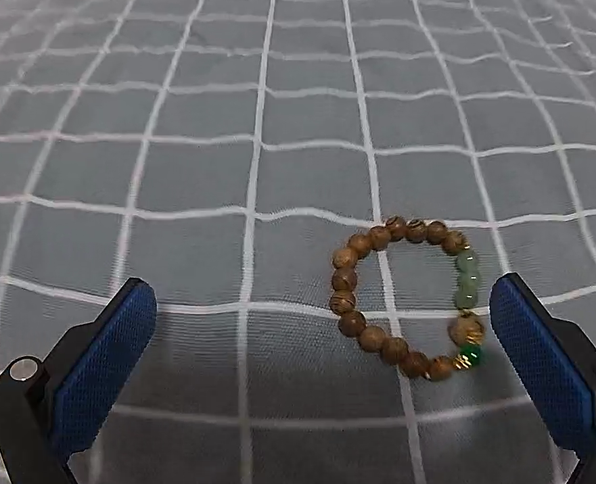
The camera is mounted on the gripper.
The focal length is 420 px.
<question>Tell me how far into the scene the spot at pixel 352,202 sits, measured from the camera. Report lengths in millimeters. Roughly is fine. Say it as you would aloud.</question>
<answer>one hundred fifty-six millimetres</answer>
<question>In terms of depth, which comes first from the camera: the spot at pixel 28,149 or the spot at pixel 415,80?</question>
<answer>the spot at pixel 28,149</answer>
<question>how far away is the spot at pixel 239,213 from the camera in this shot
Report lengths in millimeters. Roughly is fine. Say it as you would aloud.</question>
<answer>one hundred fifty-one millimetres</answer>
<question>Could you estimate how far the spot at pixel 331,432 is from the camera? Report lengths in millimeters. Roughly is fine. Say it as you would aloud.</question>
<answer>one hundred fourteen millimetres</answer>
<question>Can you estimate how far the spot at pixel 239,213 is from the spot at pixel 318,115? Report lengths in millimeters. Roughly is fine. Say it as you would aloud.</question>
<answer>sixty-four millimetres</answer>
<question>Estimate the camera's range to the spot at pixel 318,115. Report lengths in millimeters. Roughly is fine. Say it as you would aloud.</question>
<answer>one hundred eighty-two millimetres</answer>
